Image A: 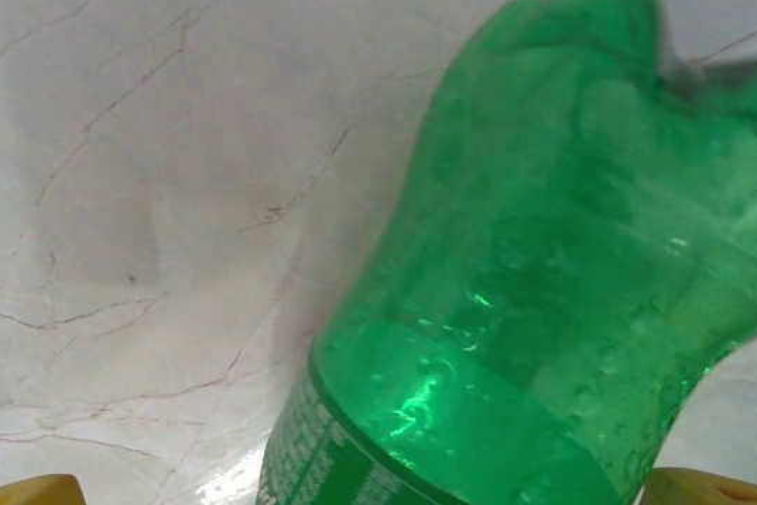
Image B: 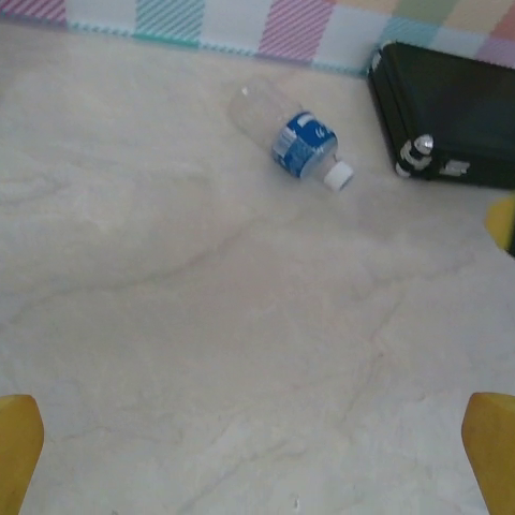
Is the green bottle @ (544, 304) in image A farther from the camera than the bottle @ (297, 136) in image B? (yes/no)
no
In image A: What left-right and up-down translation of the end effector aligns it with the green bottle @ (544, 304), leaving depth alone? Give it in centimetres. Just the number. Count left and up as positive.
[-2.8, 3.4]
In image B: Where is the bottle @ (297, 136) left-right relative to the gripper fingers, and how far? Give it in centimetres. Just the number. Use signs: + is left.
-5.4
